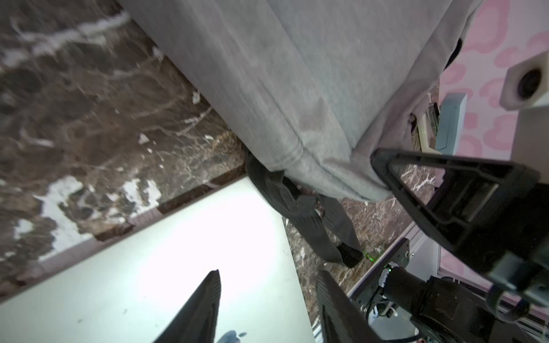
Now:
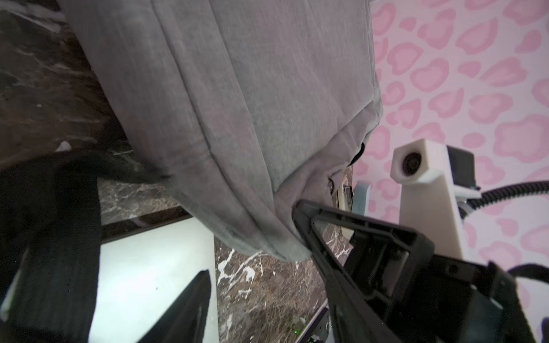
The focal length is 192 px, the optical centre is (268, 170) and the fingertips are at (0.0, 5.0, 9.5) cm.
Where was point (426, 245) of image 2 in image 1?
[526, 176]
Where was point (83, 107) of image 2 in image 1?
[143, 101]
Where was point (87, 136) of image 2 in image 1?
[154, 125]
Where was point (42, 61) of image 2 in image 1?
[106, 73]
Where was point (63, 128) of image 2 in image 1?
[138, 124]
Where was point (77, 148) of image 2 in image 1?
[153, 138]
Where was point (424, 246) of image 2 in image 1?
[523, 177]
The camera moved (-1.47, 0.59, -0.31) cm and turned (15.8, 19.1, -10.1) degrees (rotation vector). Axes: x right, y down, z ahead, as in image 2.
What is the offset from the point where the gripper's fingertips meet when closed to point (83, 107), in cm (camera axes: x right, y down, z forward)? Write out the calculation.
In image 1: (143, 101)
Lens distortion: small
With the camera's turn undone = (143, 101) rotated by (-15.8, -19.1, 10.1) degrees = (56, 113)
Disparity in x = 56 - 83 = -27 px
Pixels from centre = 56 - 268 = -212 px
Depth = (focal length * move right - pixels from centre * move ahead) / disparity = (192 * (-1.47) - (-212) * (-0.31)) / (-27) = (-282.24 - 65.72) / (-27) = -347.96 / (-27) = 12.9 cm
Right of the camera ≈ -12.4 cm
Down from the camera ≈ -4.0 cm
Offset = (right, down, depth) - fingertips = (-12.4, -4.0, 12.9) - (0.0, 5.0, 9.5) = (-12.4, -9.0, 3.4) cm
Would closing now pinch that exact spot? no
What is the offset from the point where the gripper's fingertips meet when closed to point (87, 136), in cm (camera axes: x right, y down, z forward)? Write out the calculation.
In image 1: (154, 125)
Lens distortion: small
With the camera's turn undone = (154, 125) rotated by (-15.8, -19.1, 10.1) degrees = (60, 143)
Disparity in x = 60 - 87 = -27 px
Pixels from centre = 60 - 268 = -208 px
Depth = (focal length * move right - pixels from centre * move ahead) / disparity = (192 * (-1.47) - (-208) * (-0.31)) / (-27) = (-282.24 - 64.48) / (-27) = -346.72 / (-27) = 12.8 cm
Right of the camera ≈ -12.1 cm
Down from the camera ≈ -2.1 cm
Offset = (right, down, depth) - fingertips = (-12.1, -2.1, 12.8) - (0.0, 5.0, 9.5) = (-12.1, -7.1, 3.3) cm
Would closing now pinch that exact spot? no
